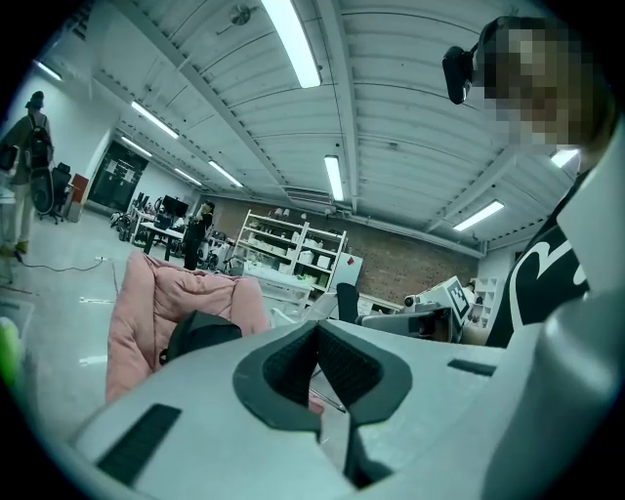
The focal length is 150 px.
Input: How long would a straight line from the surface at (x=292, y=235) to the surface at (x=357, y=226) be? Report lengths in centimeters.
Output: About 181.8 cm, straight-line.
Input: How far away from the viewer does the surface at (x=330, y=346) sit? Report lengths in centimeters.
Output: That's 8.9 cm.
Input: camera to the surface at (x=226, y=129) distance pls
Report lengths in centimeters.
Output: I'd say 214.1 cm.
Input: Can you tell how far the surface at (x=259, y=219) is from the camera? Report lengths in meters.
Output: Roughly 4.250 m.
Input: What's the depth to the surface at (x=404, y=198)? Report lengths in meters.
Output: 2.756 m.
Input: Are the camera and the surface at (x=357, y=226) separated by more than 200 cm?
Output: Yes
